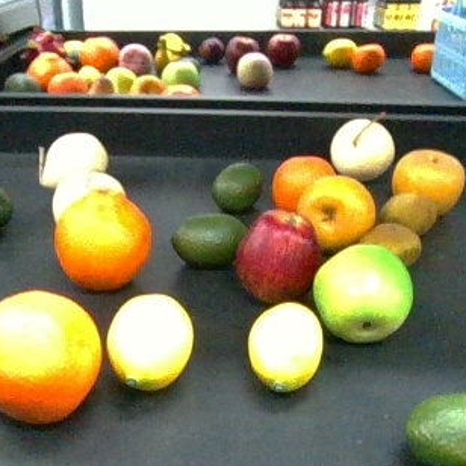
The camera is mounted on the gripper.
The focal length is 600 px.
In camera directions, the red apple near (277,254) must be moved to the lemon near (150,341) by 11.6 centimeters left, 7.3 centimeters down and 10.4 centimeters back.
Since the green apple near (362,292) won't move, the red apple near (277,254) must go to the right in the image to meet it.
